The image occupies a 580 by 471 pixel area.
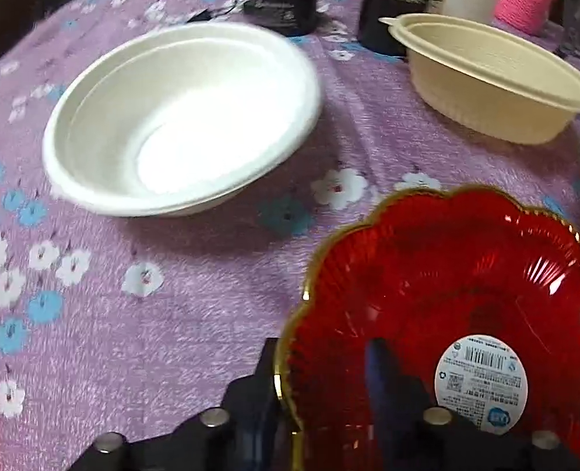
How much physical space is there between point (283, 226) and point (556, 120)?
6.26 inches

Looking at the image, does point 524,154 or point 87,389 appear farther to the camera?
point 524,154

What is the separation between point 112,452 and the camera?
0.209 ft

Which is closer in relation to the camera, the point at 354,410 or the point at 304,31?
the point at 354,410

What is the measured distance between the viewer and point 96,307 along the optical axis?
0.137m

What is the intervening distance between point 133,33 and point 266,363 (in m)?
0.346

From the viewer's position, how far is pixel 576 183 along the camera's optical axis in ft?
0.587

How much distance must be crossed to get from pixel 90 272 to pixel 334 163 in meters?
0.130

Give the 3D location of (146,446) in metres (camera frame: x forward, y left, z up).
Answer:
(0.071, 0.036, -0.050)

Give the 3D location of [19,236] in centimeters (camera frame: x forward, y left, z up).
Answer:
(15.8, 15.1, 0.2)

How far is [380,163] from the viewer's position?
0.183 metres

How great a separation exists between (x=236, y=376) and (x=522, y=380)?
115mm

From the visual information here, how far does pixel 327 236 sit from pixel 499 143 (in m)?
0.135

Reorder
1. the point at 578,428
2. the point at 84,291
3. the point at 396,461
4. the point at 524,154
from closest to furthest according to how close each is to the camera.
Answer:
the point at 396,461 < the point at 578,428 < the point at 84,291 < the point at 524,154

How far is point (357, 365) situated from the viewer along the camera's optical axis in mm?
118

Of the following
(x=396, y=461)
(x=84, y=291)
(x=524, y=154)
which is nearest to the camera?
(x=396, y=461)

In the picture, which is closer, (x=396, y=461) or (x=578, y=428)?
(x=396, y=461)

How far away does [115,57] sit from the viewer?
0.166m

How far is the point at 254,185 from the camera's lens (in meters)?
0.172

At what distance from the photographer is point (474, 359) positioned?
0.401ft

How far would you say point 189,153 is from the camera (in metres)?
0.182

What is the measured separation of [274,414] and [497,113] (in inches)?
6.96

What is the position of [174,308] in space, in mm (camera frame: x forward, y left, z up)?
(138, 47, -29)
